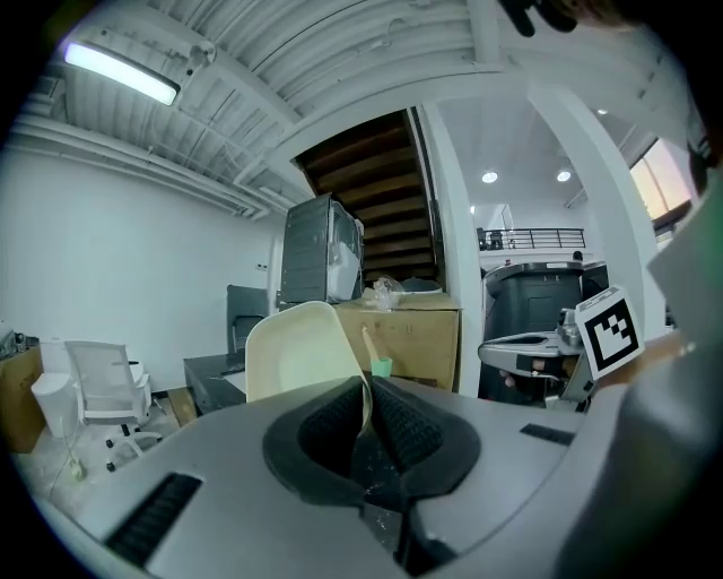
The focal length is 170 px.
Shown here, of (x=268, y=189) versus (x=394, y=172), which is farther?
(x=268, y=189)

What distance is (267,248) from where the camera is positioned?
263.3 centimetres

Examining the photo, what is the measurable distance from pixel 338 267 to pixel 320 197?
586mm

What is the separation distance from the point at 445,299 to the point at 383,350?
41.3cm

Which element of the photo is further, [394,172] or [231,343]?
[231,343]

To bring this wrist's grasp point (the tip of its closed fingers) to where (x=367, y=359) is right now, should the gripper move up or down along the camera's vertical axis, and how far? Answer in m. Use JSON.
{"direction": "down", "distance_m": 0.228}

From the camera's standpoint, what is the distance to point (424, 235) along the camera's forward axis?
202.0 cm

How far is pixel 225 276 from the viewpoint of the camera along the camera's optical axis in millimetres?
1992

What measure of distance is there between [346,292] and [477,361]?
92.1cm

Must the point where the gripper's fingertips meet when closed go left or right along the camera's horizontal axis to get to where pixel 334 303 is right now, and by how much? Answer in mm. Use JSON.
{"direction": "left", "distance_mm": 206}

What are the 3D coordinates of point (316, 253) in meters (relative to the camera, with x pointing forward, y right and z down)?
(1.175, -0.333, -0.265)

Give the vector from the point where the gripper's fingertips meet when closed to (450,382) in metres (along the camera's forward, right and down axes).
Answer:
(0.437, 0.311, 0.285)

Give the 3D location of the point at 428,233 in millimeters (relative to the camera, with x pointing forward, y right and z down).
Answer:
(1920, 781, -692)

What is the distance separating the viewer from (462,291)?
725 mm

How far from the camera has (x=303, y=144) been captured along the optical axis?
4.183 feet

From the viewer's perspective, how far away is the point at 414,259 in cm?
227.6

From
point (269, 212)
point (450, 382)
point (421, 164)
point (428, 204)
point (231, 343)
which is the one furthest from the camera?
point (269, 212)

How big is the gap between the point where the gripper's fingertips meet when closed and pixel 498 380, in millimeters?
1008

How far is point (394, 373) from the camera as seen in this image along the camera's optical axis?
63.1 cm

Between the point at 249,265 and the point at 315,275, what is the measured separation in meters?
1.873

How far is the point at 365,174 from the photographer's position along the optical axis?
160.1 cm

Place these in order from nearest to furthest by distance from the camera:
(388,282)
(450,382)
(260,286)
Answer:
1. (450,382)
2. (388,282)
3. (260,286)

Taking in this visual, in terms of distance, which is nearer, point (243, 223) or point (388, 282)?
point (388, 282)

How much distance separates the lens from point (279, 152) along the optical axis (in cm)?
132.6

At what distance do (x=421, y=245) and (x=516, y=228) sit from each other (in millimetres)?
5238

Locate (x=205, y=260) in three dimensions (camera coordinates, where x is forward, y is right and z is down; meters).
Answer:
(1.735, -2.067, -0.397)

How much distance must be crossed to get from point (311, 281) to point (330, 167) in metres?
1.395
